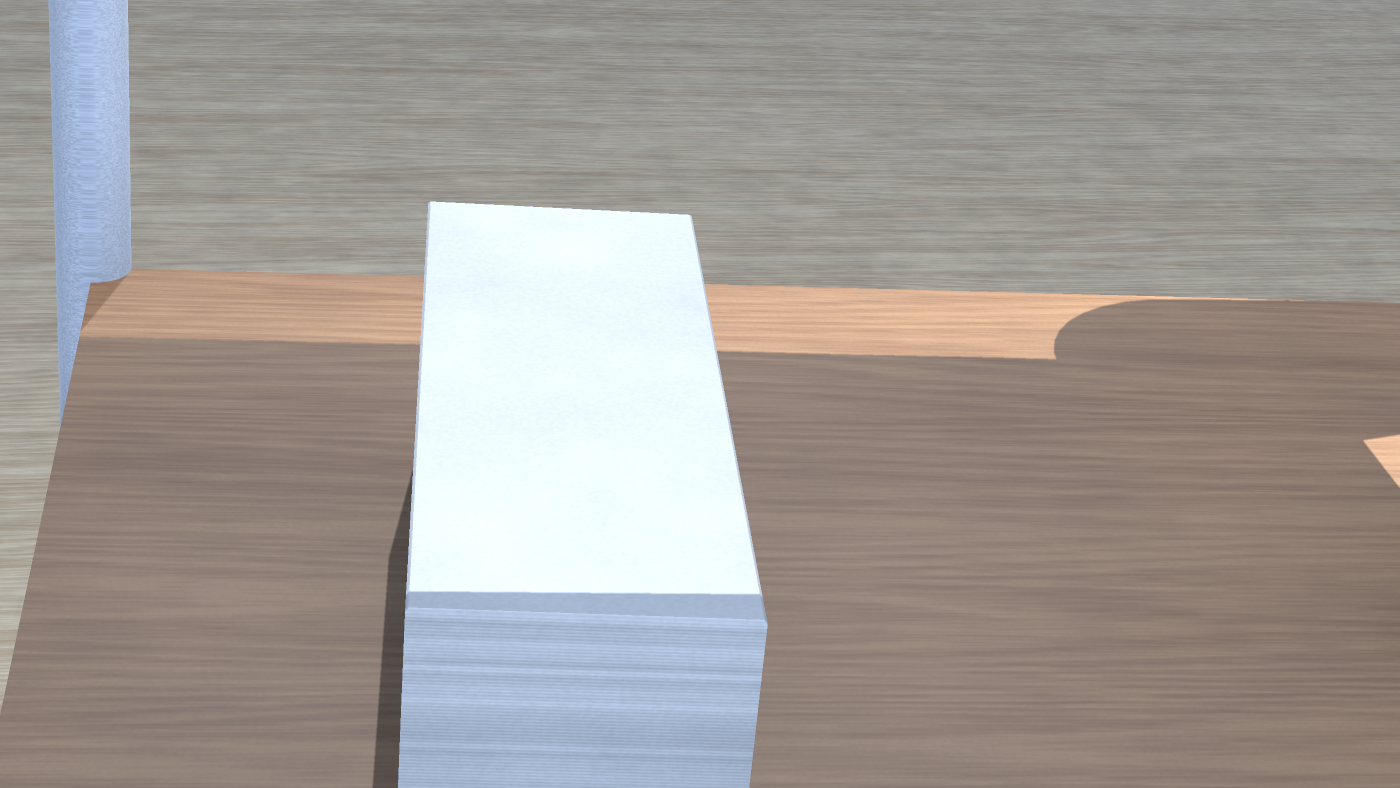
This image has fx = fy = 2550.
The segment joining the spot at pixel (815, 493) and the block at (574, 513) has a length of 121 mm.
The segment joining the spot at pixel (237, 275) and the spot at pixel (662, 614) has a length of 227 mm.
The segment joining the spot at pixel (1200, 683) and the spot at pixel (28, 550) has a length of 2516 mm.
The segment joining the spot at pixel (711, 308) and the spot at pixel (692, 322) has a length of 125 mm.
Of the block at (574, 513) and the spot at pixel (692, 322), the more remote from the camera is the spot at pixel (692, 322).
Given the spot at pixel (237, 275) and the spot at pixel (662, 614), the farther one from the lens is the spot at pixel (237, 275).
